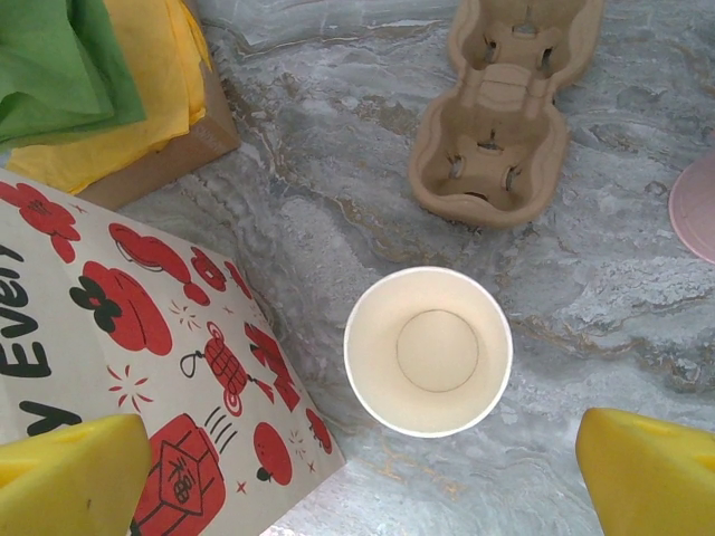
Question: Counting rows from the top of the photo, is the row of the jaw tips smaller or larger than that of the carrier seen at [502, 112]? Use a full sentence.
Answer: The row number is larger for the jaw tips.

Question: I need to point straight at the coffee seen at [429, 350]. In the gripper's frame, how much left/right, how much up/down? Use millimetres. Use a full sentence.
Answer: To line the gripper up with the coffee seen at [429, 350] in its own frame, it should move 53mm right and 124mm down.

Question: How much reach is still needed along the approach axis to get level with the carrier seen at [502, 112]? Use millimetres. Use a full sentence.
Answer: Along the tool axis, the carrier seen at [502, 112] sits beyond the tool tip by 276mm.

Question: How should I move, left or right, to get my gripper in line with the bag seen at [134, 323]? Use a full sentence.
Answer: In this image, the bag seen at [134, 323] sits on the gripper's left.

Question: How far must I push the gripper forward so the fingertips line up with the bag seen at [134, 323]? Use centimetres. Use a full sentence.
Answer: The approach-axis offset between the TCP and the bag seen at [134, 323] is 10.7cm.

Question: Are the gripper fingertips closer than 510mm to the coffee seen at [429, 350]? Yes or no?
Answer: Yes.

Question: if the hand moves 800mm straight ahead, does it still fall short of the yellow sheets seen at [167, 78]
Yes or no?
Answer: No.

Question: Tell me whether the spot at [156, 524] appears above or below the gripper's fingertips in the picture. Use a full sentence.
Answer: In the picture, the spot at [156, 524] is below the gripper's fingertips.

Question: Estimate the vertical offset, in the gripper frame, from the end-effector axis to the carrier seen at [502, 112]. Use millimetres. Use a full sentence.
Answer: For the arm to point straight at the carrier seen at [502, 112], its up/down shift in the gripper's frame is 39mm up.

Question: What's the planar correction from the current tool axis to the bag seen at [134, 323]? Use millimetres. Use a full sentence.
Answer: The alignment correction needed for the bag seen at [134, 323] in the gripper's own frame is 107mm left and 40mm down.

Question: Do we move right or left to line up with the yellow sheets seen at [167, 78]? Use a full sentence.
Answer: The lateral correction needed for the yellow sheets seen at [167, 78] is to the left.

